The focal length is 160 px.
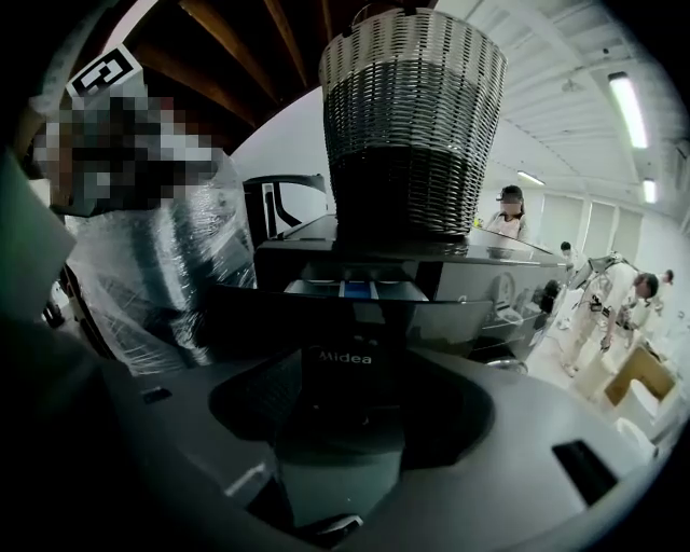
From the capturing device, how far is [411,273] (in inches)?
6.31

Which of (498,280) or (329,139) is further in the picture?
(329,139)

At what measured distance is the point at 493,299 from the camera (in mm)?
164

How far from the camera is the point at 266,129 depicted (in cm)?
111.0

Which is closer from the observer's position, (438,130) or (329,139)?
(438,130)

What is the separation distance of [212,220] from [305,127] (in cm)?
136.6

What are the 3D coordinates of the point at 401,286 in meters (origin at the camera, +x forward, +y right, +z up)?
(0.163, 0.054, -0.016)

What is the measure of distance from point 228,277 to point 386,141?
535 millimetres

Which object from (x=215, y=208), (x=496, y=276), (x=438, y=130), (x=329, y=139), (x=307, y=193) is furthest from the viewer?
(x=307, y=193)

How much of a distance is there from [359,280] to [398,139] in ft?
0.718

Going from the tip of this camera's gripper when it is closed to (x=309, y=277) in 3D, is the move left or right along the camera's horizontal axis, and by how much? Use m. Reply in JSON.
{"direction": "left", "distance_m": 0.034}

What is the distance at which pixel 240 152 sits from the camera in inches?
46.28

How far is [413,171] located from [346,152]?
0.417 ft

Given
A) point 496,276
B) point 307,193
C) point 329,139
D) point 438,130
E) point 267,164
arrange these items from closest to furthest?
point 496,276 → point 438,130 → point 329,139 → point 307,193 → point 267,164

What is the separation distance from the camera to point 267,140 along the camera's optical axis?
1.158 m

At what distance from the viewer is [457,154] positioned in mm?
198

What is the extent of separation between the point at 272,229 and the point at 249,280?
51.3 centimetres

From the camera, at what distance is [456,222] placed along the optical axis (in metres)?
0.239

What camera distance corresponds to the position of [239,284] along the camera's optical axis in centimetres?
49.8

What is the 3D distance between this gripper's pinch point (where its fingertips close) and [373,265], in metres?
0.086

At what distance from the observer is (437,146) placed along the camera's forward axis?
193 mm

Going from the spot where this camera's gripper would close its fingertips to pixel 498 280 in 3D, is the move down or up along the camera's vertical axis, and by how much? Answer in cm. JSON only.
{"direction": "up", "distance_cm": 4.1}

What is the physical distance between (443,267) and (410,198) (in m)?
0.131

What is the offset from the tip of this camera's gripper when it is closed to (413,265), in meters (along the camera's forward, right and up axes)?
(0.051, 0.071, 0.058)

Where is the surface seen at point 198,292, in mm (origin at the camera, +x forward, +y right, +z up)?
(330, -390, -57)

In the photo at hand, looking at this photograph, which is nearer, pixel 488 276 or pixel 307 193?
pixel 488 276

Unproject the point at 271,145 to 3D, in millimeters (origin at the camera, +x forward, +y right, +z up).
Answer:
(1180, -715, 1149)
